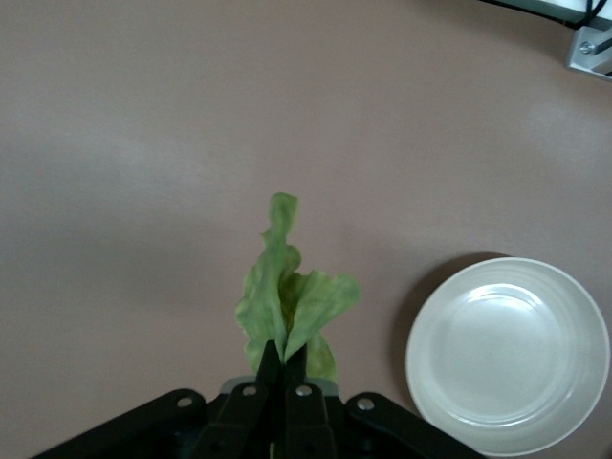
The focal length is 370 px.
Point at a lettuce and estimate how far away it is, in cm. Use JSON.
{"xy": [285, 306], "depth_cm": 15.6}
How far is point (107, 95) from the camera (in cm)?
36.5
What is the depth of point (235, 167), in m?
0.371
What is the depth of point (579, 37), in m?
0.358
